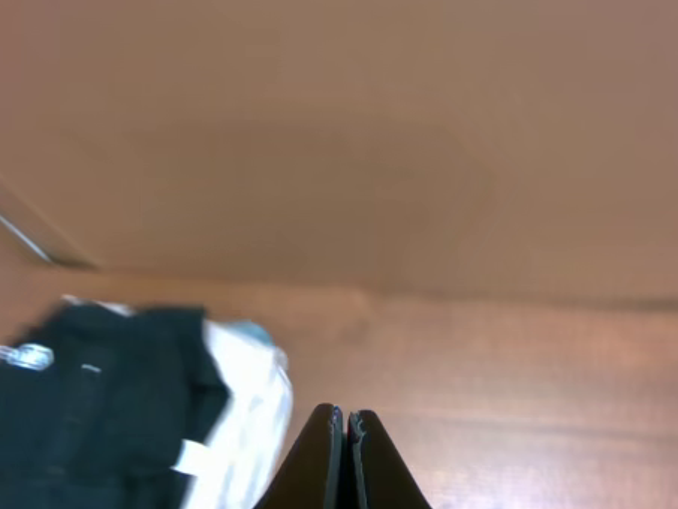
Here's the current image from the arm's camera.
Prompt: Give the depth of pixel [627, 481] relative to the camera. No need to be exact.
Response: roughly 20 inches

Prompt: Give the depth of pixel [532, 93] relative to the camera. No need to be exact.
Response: roughly 14 inches

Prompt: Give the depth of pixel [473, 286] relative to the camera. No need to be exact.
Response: roughly 24 inches

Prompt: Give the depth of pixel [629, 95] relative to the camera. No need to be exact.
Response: roughly 13 inches

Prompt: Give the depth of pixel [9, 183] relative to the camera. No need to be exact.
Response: roughly 21 inches

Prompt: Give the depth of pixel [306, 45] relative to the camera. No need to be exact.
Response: roughly 13 inches

